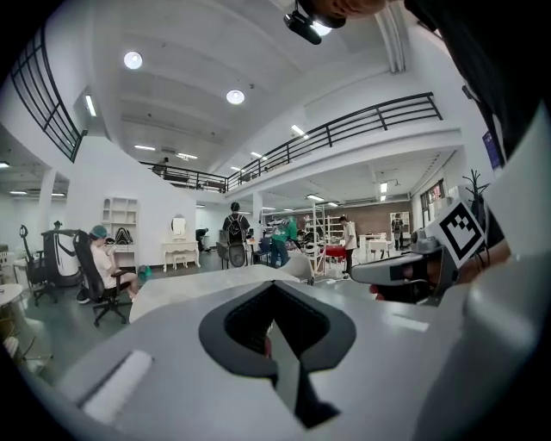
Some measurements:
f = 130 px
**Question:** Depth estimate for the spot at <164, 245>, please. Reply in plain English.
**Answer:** I'd estimate 2.85 m.

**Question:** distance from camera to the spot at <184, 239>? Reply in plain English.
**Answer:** It's roughly 3.42 m from the lens.

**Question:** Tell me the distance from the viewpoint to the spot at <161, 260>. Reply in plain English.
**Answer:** Depth: 2.86 m.

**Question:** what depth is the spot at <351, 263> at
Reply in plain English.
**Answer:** Its depth is about 3.47 m.

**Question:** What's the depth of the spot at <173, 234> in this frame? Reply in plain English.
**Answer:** Depth: 3.19 m.

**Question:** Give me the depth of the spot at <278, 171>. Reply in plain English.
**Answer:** 3.71 m or so.

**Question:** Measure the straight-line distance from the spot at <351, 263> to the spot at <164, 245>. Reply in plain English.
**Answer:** Approximately 5.35 m.

